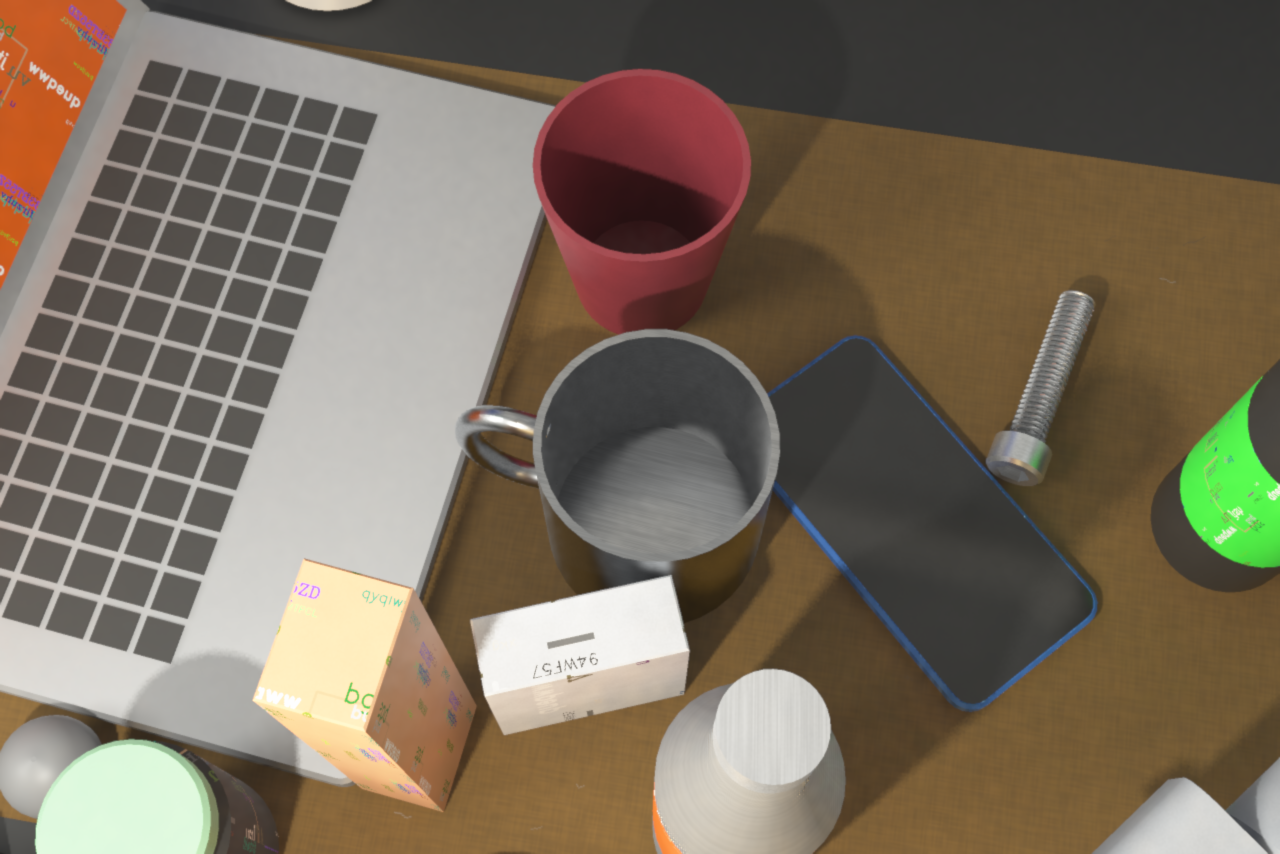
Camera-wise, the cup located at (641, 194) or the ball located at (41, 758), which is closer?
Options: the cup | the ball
the ball
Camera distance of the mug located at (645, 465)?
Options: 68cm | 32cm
68cm
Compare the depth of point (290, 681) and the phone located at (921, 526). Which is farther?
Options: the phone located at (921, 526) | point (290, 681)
the phone located at (921, 526)
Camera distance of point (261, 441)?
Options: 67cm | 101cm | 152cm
67cm
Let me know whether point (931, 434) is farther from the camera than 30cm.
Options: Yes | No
Yes
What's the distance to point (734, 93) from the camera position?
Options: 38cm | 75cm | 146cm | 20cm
75cm
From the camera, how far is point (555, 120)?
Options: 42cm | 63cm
63cm
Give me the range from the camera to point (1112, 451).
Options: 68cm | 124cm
68cm
